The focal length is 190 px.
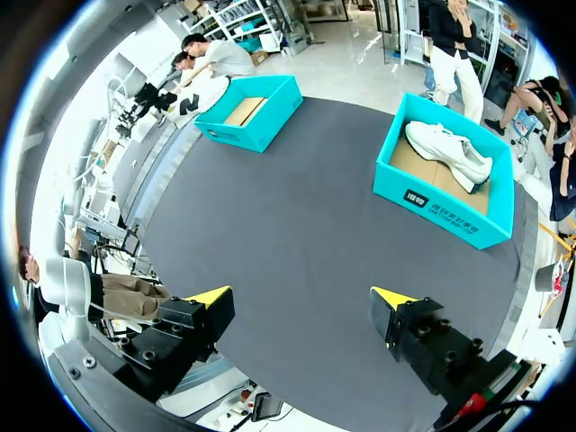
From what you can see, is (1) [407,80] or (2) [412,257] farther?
(1) [407,80]

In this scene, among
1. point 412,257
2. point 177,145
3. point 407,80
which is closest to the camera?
point 412,257

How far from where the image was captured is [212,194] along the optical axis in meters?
0.646

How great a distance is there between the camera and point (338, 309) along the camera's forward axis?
0.419m

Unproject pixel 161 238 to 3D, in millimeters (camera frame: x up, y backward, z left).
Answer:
(-75, -685, 639)

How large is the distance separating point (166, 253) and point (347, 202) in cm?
73.5

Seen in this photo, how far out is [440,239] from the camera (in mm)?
390

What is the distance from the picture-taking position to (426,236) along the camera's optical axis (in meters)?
0.406

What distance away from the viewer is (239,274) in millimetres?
520

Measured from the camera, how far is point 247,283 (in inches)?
19.88

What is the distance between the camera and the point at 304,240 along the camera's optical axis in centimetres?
49.5

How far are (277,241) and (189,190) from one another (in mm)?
494

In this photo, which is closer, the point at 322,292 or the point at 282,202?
the point at 322,292

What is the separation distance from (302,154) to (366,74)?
2.099 metres

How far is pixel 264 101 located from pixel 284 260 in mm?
713

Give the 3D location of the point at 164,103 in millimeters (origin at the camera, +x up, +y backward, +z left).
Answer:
(417, -437, 489)

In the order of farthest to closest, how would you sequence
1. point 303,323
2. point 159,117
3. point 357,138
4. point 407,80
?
point 407,80 → point 159,117 → point 357,138 → point 303,323

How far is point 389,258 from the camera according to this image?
42.0cm

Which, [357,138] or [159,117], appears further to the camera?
[159,117]

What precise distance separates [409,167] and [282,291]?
1.610 feet

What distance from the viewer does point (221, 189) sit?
2.096 feet

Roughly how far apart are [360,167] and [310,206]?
0.598 ft

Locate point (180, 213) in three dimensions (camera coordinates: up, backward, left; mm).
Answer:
(33, -681, 514)
